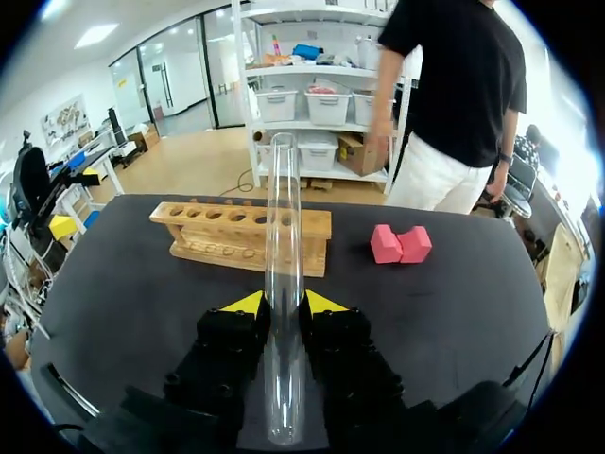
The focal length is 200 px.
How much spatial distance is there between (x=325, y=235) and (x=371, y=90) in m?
1.679

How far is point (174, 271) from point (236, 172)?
1.870 meters

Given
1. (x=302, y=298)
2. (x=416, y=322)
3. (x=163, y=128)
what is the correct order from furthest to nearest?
(x=163, y=128), (x=416, y=322), (x=302, y=298)

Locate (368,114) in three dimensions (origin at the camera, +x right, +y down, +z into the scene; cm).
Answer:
(53.1, -72.0, 115.7)

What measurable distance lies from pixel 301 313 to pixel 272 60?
4.896ft

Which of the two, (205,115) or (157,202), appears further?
(205,115)

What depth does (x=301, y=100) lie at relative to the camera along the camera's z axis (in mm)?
1433

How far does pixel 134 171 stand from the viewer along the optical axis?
236.1cm

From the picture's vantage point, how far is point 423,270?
245 mm

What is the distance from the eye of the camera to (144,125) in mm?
2808

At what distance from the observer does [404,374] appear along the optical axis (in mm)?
147

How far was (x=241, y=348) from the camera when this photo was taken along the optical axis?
0.064 meters

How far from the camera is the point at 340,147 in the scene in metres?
1.523

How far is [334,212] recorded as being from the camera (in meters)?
0.344

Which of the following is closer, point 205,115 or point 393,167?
point 393,167

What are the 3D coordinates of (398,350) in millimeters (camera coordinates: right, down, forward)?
(126, 152, 171)

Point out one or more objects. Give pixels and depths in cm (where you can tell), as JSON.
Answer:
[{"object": "rack", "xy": [236, 238], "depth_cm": 28.7}, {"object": "tube", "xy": [282, 213]}]

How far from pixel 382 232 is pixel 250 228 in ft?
0.577
